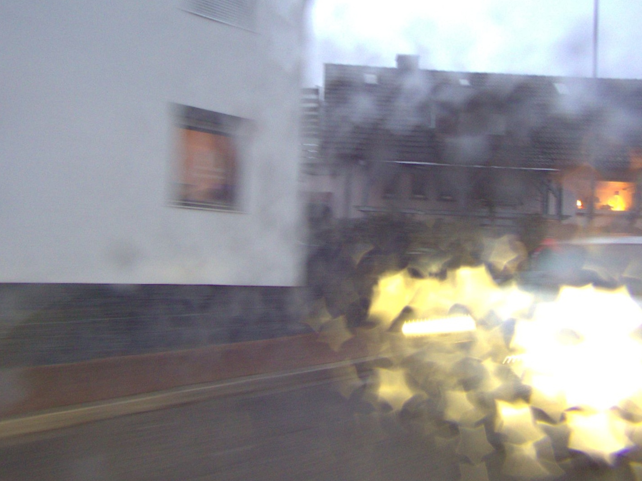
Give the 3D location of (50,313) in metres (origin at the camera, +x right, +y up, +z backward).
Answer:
(-3.03, -0.79, -5.04)

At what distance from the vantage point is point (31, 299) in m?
4.94

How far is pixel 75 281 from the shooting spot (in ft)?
17.0

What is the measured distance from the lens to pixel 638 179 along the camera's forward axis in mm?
16716

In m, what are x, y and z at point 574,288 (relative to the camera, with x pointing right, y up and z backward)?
(2.44, -0.44, -4.25)

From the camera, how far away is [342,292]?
7223 millimetres

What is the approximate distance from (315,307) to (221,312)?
1.51 m

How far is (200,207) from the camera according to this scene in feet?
19.7

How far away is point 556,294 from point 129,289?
4741 mm

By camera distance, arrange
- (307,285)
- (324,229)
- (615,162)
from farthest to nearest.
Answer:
(615,162) → (324,229) → (307,285)

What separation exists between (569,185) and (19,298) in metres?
17.5

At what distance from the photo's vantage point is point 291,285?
6674 millimetres

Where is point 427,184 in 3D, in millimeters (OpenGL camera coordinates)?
(3979, 2032, -16606)

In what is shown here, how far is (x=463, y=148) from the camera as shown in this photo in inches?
637

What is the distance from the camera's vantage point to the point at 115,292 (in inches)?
213

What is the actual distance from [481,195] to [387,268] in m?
4.35

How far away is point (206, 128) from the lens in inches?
240

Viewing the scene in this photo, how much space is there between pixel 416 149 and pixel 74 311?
44.4 ft

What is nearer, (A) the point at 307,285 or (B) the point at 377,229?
(A) the point at 307,285

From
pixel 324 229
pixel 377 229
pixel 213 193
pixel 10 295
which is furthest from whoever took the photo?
pixel 324 229

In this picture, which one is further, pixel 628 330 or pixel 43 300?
pixel 43 300

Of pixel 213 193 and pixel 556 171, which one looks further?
pixel 556 171

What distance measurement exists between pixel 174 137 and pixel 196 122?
0.36 metres
